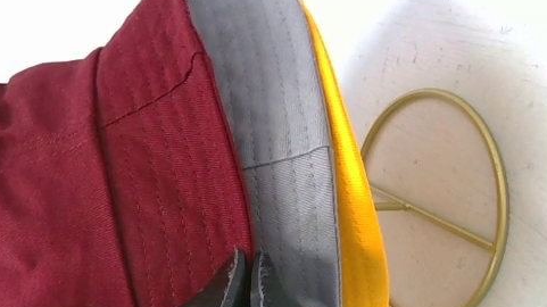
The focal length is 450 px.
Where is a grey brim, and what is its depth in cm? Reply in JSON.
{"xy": [248, 15], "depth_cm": 15.4}
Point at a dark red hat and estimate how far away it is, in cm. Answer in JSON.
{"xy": [79, 205], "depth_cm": 15.9}
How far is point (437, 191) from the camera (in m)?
0.26
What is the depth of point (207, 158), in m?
0.15
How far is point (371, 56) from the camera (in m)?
0.32
